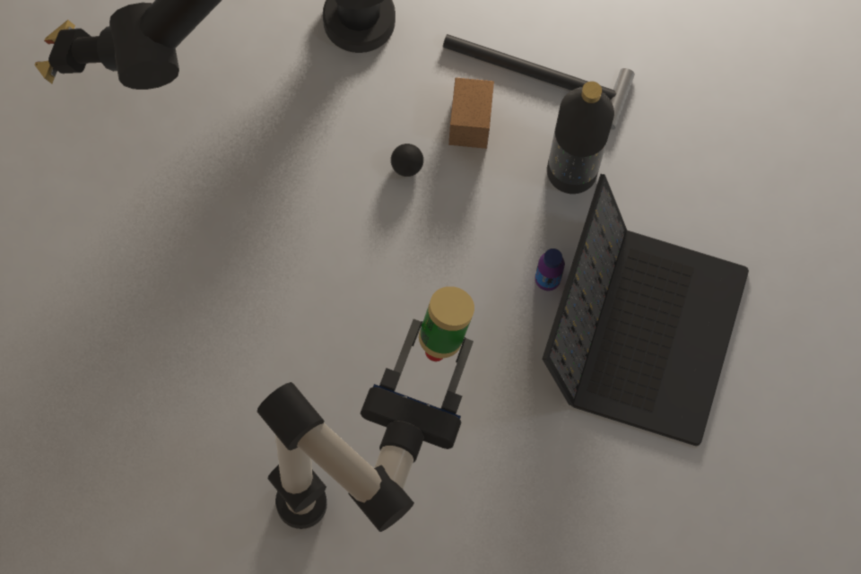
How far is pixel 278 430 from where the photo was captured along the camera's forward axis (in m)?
2.24

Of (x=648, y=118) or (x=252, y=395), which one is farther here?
(x=648, y=118)

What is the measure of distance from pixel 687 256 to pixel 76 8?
1.16 meters

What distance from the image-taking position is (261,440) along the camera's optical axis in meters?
2.76

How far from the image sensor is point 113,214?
289.2cm

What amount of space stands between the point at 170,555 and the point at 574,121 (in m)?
0.94

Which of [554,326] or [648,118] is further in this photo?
[648,118]

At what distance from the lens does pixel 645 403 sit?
2.79 metres

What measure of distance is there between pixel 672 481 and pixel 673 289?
325 mm

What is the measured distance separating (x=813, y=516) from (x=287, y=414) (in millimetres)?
971

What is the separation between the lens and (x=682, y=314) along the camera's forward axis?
2.84 metres

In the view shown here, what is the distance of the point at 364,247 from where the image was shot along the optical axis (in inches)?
113.45

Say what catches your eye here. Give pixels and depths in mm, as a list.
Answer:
- laptop (642, 326): 2831 mm

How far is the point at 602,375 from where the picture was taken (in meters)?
2.80

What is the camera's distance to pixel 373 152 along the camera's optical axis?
115.82 inches

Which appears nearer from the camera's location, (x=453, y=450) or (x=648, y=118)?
(x=453, y=450)

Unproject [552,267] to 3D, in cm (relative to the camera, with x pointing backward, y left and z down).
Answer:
(-277.7, -19.9, -3.1)

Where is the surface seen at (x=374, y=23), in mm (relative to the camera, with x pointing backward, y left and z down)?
(-2982, 98, -460)
